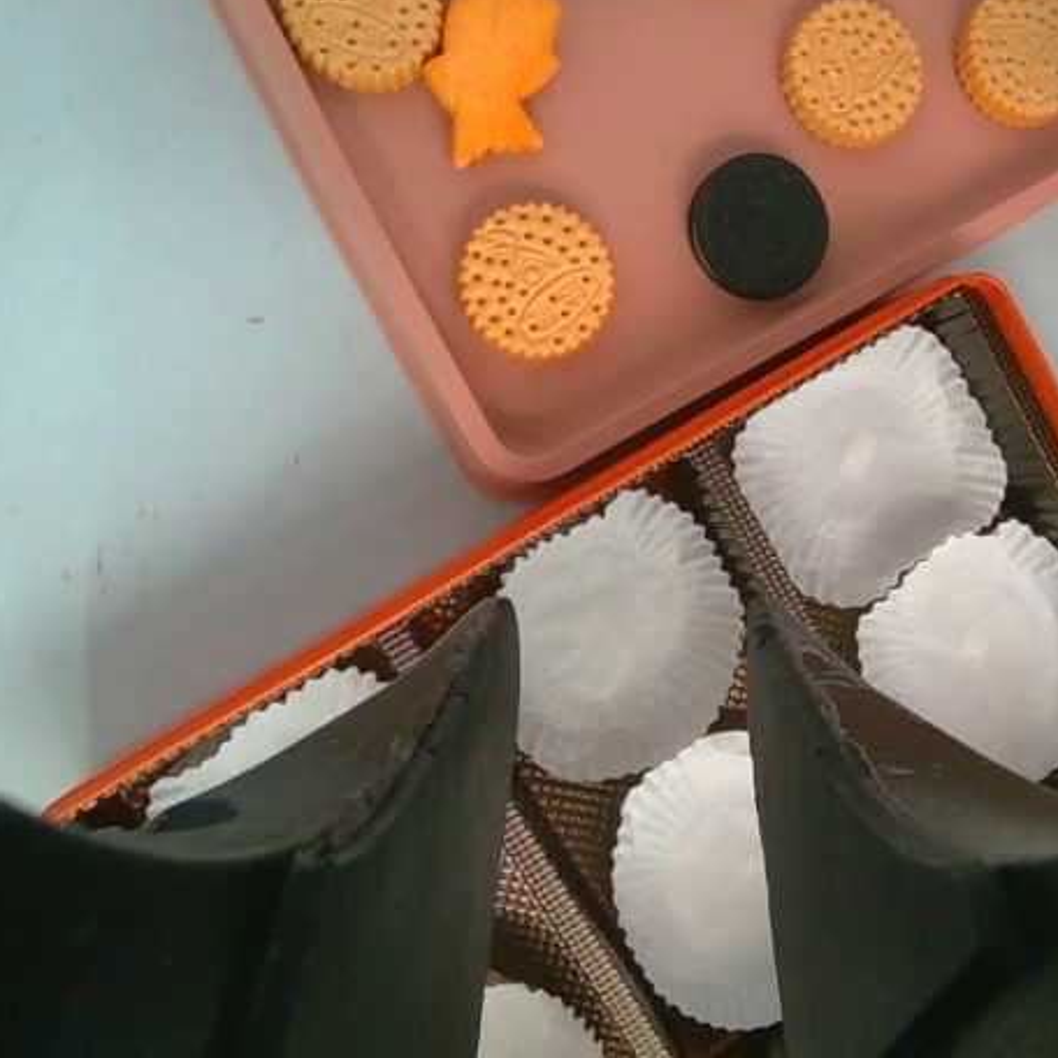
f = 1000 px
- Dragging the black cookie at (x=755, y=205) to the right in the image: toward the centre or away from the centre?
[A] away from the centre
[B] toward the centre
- A
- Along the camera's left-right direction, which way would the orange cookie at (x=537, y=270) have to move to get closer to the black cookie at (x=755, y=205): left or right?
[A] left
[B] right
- B
